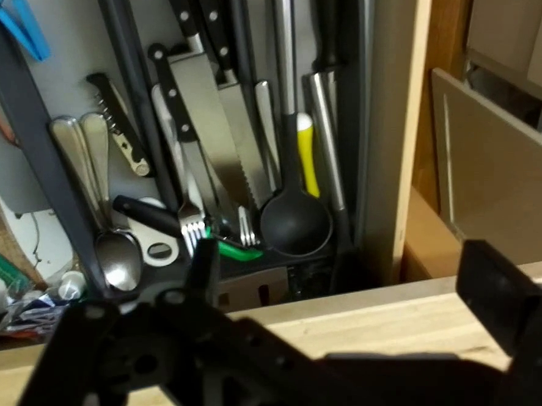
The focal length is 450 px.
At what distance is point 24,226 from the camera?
528mm

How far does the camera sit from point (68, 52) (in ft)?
1.39

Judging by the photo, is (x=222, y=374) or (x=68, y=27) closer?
(x=222, y=374)

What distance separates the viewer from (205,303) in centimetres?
11.3

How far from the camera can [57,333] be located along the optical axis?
0.10 m

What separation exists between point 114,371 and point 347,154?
44.0 cm

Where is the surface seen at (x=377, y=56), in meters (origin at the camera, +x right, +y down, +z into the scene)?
(0.106, -0.146, 0.453)

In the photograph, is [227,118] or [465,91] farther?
[465,91]

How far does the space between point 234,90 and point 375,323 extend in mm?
274

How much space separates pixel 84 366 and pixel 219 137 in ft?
1.34

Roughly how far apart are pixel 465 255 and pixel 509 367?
0.08 metres

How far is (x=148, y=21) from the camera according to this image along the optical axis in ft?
1.39

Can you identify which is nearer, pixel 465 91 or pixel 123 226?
pixel 123 226

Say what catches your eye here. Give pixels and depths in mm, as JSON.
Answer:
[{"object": "ladle", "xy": [291, 162], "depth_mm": 509}]

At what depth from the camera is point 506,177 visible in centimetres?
105.3

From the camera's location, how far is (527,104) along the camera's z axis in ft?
3.69

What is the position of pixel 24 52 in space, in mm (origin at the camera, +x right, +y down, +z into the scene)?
(-233, -142, 414)

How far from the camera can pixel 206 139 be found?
48.1 cm
